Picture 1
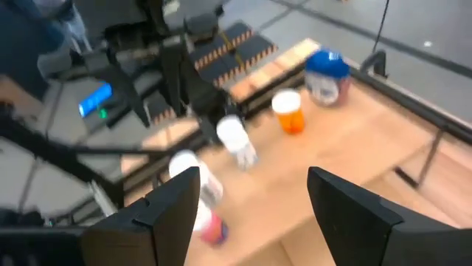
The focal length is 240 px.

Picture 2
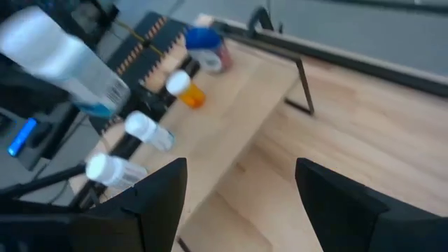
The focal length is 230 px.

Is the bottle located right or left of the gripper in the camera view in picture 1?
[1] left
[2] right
2
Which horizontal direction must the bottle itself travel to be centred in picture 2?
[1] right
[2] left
1
